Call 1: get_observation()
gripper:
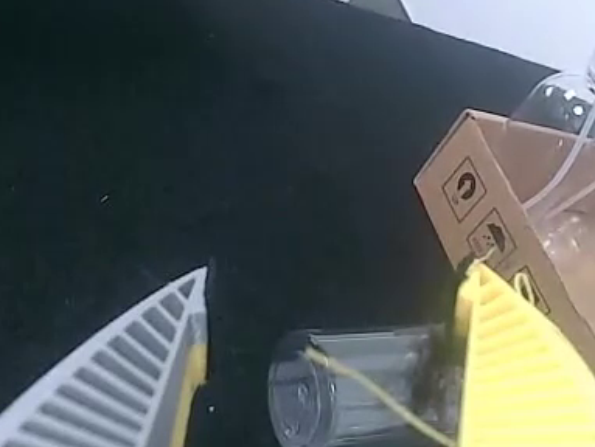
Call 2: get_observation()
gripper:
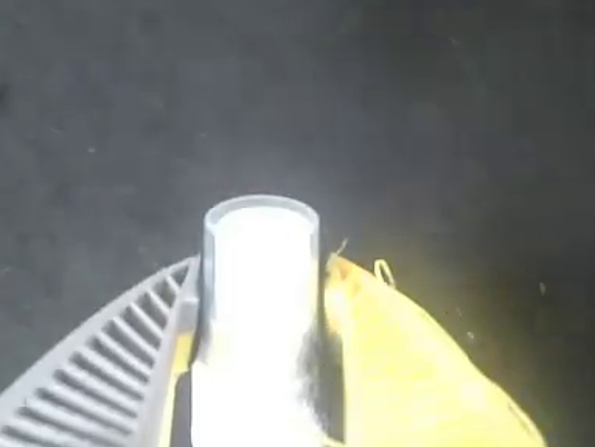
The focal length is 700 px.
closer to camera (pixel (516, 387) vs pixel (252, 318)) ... Pixel (252, 318).
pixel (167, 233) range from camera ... 238 millimetres.
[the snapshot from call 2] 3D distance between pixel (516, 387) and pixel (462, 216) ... 62 millimetres.
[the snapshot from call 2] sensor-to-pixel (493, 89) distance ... 221 millimetres.
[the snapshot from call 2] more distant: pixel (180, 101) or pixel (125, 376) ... Pixel (180, 101).
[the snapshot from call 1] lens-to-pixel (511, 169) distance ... 351 millimetres.
